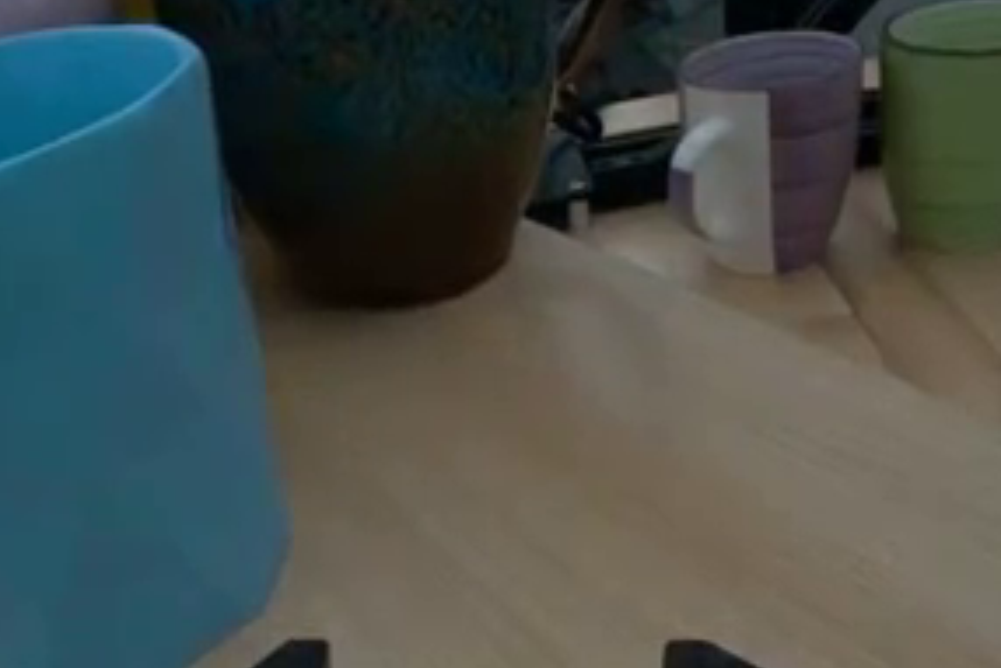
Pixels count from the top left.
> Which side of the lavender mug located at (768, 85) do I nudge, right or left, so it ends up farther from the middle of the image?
left
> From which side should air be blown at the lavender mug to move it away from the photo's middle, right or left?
left
